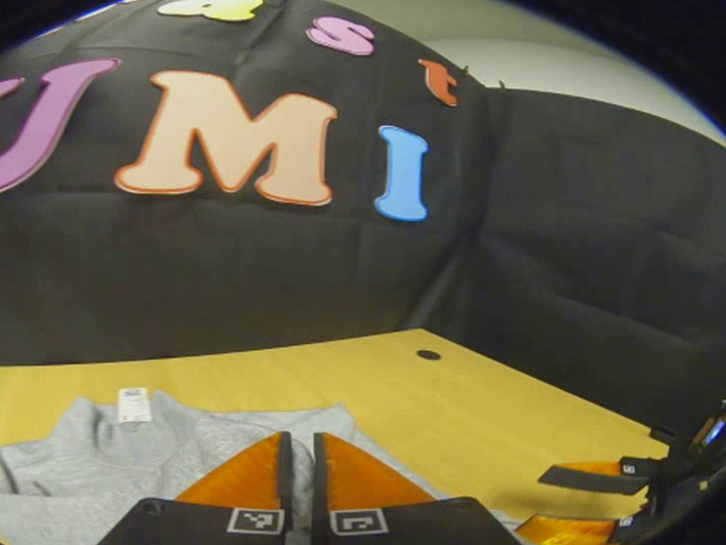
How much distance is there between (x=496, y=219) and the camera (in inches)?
37.74

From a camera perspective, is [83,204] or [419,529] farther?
[83,204]

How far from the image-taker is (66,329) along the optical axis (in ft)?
1.228

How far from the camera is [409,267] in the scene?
0.762m

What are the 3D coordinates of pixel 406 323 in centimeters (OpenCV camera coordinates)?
(11.1, 14.2, 80.6)

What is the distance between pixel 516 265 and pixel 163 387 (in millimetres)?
951

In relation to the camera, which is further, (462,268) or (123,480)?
(462,268)

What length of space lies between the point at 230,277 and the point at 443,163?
1.954 feet

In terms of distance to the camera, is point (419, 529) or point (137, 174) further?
point (137, 174)

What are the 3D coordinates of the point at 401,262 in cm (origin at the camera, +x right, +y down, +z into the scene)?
(8.8, -2.8, 74.1)

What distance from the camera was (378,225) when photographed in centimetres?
68.2

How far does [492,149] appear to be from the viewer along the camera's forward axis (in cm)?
93.3

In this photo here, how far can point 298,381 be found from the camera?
524 millimetres

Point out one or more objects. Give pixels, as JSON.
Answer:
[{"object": "wooden table", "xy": [473, 399]}]

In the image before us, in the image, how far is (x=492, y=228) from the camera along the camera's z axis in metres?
0.958

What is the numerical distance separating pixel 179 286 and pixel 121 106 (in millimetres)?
376

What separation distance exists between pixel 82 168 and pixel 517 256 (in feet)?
3.483

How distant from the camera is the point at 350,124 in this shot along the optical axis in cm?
60.1
